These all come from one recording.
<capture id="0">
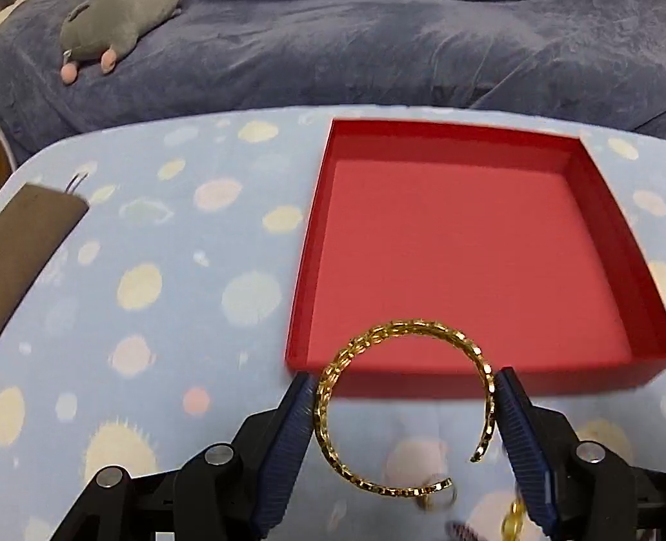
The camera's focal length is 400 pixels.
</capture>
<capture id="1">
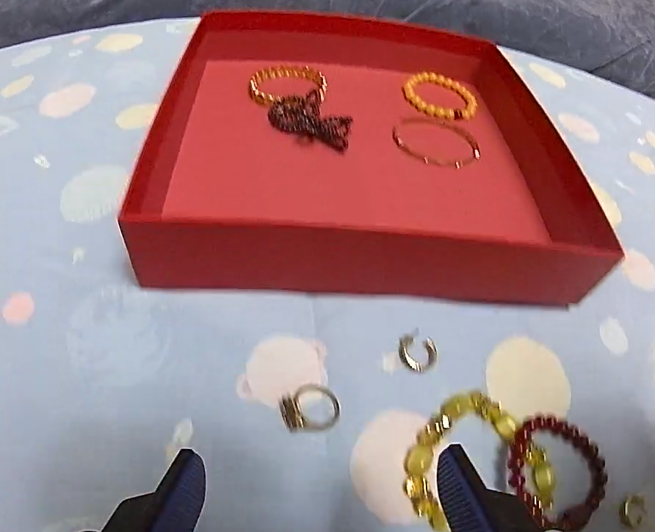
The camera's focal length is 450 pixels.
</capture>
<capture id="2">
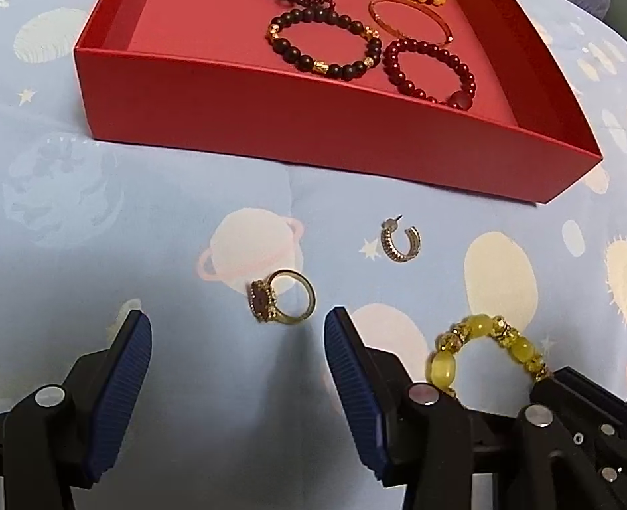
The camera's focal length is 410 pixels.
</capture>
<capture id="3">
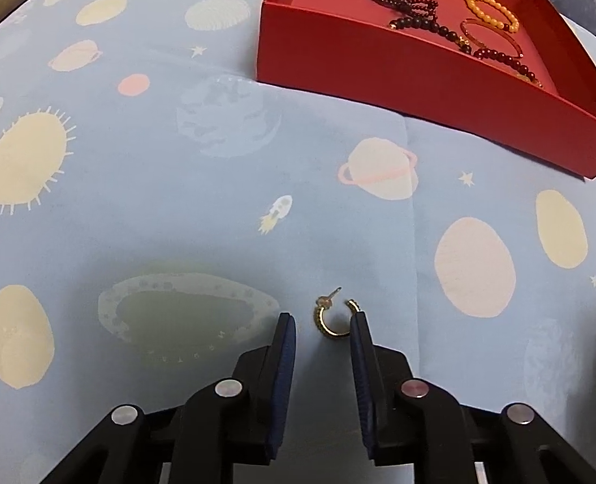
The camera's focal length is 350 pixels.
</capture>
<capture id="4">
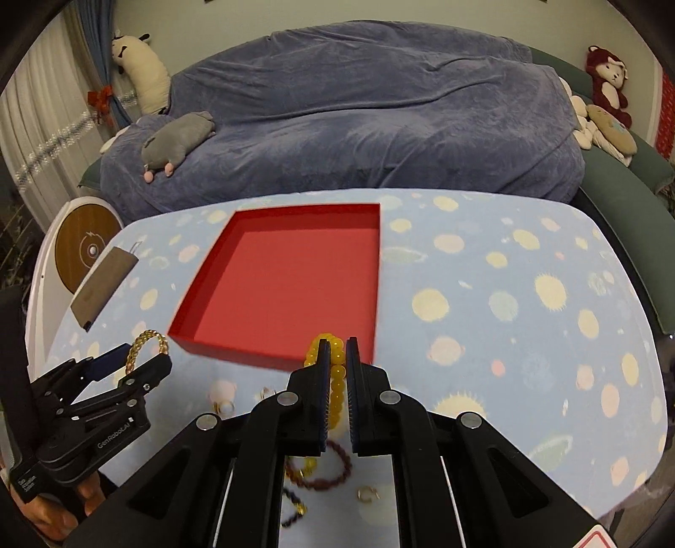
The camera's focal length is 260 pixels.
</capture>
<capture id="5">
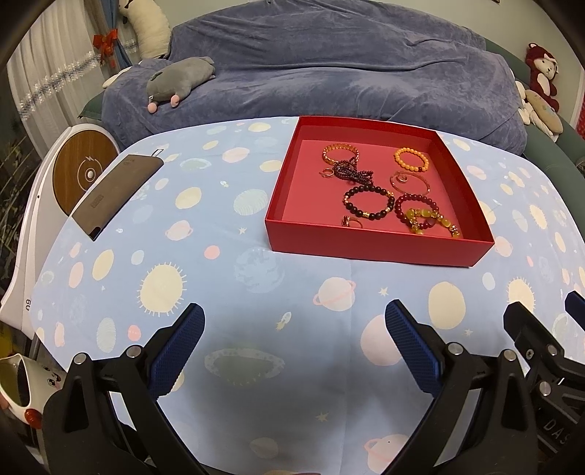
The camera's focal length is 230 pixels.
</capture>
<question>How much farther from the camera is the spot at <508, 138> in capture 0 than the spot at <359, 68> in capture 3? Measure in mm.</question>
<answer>181 millimeters</answer>
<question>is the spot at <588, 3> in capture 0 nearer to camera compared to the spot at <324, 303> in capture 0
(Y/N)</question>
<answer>N</answer>
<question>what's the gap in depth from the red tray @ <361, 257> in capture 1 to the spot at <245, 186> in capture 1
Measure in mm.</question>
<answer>63 millimeters</answer>
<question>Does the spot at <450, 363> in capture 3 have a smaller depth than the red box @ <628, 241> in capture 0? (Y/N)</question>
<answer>Y</answer>
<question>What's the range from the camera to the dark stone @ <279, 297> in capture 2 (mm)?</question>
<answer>148 millimeters</answer>
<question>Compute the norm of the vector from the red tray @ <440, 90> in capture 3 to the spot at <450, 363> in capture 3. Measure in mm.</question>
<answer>131 millimeters</answer>
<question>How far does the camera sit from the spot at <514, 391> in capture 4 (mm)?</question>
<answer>222 millimeters</answer>
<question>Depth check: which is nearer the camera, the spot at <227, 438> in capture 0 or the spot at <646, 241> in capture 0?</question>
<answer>the spot at <227, 438> in capture 0</answer>
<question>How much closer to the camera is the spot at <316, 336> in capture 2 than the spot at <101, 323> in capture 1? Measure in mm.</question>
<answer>49 millimeters</answer>
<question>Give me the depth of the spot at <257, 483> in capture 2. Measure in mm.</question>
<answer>123 millimeters</answer>
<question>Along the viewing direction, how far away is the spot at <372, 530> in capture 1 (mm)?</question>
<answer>155 millimeters</answer>
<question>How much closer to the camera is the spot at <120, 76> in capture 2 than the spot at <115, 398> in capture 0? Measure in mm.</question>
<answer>131 millimeters</answer>
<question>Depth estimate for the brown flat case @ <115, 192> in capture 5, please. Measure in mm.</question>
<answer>321 millimeters</answer>
